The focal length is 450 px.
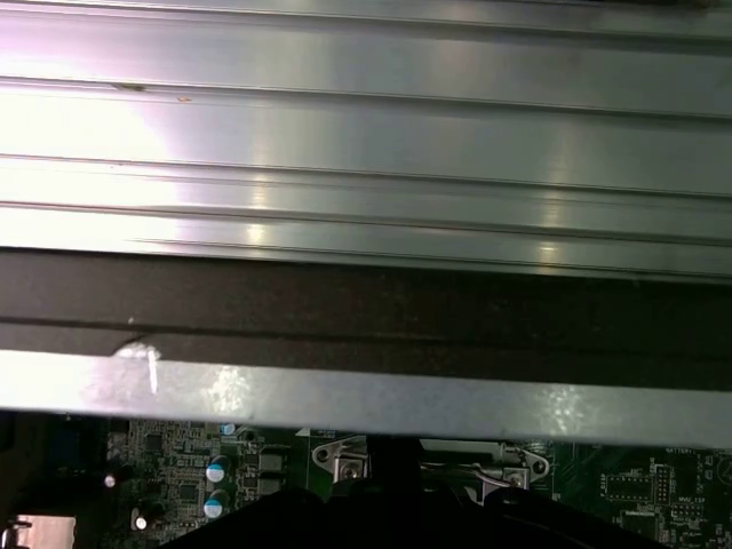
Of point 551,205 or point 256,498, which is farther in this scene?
point 551,205

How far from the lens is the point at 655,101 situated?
8.70 inches

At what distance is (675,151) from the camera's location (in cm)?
22.1

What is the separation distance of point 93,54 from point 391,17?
0.152m

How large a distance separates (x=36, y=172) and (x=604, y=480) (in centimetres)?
31.4

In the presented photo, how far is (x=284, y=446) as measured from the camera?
0.197 metres

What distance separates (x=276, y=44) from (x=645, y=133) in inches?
7.47

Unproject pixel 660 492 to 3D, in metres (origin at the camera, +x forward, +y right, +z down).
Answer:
(0.196, 0.129, 0.093)

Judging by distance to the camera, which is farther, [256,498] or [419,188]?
[419,188]

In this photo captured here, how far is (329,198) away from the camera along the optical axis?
23.4 centimetres

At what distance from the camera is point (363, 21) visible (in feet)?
0.743

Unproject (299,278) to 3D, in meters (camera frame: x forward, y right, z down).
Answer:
(0.050, -0.007, 0.000)

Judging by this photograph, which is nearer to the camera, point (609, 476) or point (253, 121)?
point (609, 476)

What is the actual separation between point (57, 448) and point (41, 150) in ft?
0.490

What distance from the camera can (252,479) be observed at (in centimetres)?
19.7

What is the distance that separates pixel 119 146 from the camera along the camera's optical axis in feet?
0.757

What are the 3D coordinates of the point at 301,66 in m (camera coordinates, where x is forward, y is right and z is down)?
(0.226, -0.033, -0.108)

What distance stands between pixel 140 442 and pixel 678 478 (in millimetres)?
237

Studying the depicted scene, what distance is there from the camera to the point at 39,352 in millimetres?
51

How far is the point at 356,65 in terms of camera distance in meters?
0.226

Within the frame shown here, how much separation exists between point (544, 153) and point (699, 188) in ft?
0.251
